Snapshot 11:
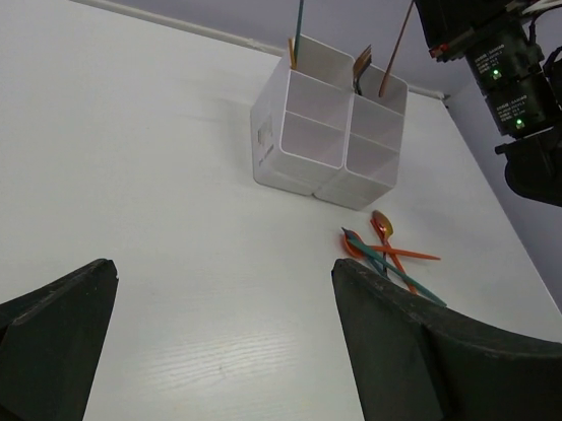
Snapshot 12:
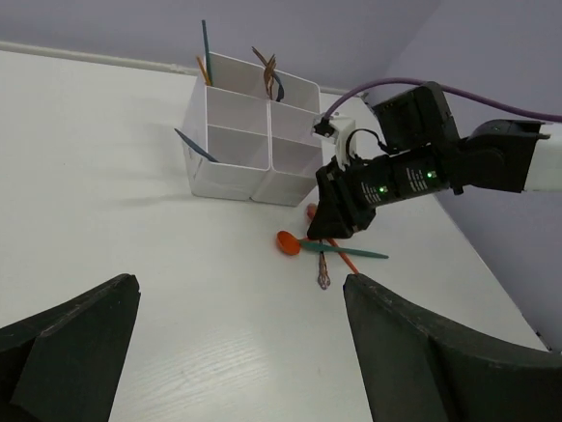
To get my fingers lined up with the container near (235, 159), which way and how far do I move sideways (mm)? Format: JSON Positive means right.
{"right_mm": -22}

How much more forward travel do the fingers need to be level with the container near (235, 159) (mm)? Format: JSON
{"value_mm": 336}

